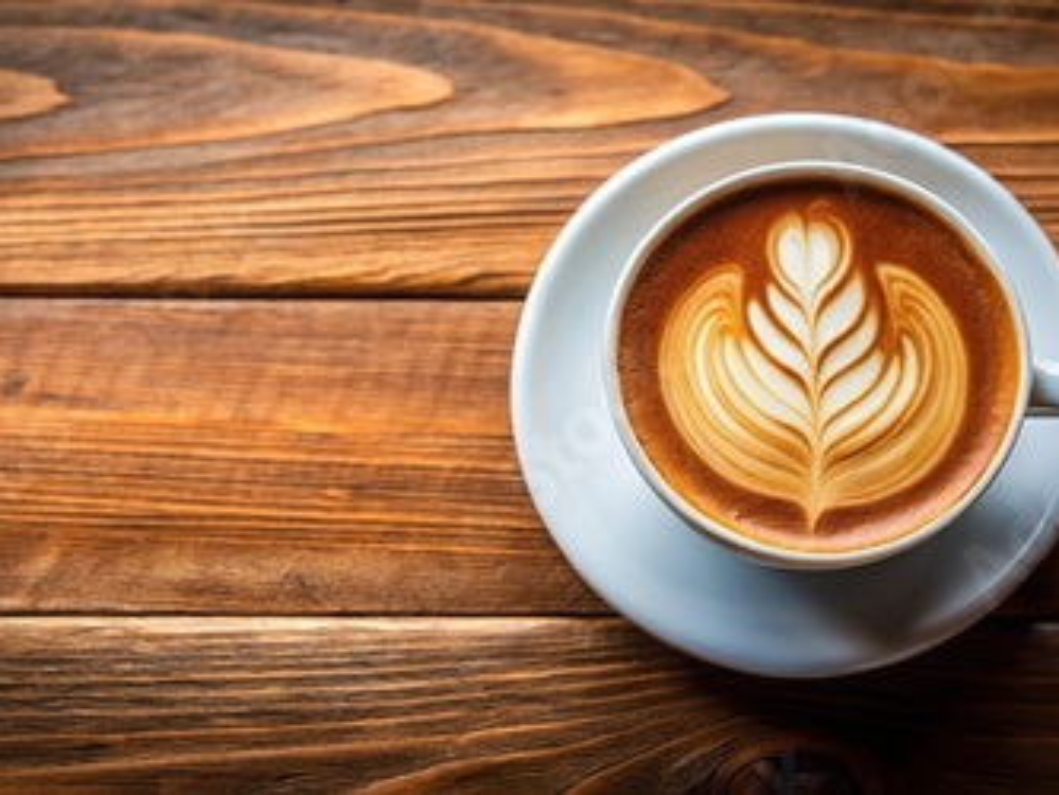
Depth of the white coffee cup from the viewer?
Around 21.1 inches.
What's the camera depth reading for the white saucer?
Around 22.5 inches.
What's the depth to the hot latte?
Around 21.5 inches.
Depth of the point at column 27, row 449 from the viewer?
Around 24.3 inches.
